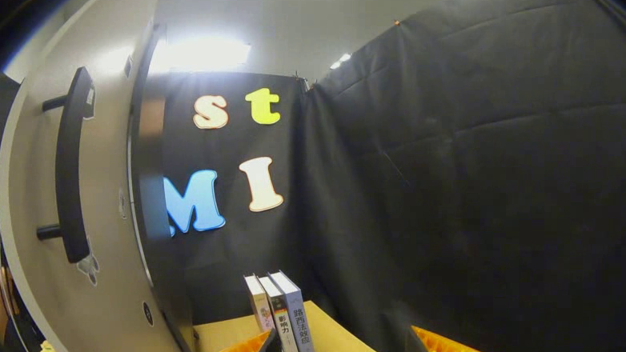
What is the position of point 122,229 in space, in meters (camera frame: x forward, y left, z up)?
(0.296, 0.290, -0.072)

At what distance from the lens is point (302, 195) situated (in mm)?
1239

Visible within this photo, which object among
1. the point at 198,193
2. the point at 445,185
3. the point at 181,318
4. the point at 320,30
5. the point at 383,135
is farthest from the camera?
the point at 320,30

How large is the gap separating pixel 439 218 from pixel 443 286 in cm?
24.4

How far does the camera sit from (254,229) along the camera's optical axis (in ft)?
3.573

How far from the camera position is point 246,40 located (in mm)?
2462

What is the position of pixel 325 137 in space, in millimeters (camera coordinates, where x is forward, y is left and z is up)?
(1237, -58, 218)

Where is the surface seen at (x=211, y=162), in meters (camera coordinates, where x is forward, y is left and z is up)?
(1.127, 0.472, 0.088)

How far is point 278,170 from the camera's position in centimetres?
123.7

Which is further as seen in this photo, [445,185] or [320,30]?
[320,30]

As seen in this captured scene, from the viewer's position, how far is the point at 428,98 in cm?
71.3

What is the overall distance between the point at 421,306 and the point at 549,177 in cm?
62.3

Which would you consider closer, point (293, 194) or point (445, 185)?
point (445, 185)

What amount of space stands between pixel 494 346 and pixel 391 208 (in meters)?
0.639

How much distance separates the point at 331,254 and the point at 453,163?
26.60 inches

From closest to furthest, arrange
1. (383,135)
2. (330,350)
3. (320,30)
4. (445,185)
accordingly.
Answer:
(330,350) → (445,185) → (383,135) → (320,30)

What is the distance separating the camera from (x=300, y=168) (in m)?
1.283

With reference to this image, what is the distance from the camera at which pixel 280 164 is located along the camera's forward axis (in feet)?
4.126

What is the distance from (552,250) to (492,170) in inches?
10.91

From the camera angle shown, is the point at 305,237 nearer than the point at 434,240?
No

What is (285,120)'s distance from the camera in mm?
1373

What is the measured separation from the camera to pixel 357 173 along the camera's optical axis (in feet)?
3.423

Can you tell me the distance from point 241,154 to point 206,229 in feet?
1.403
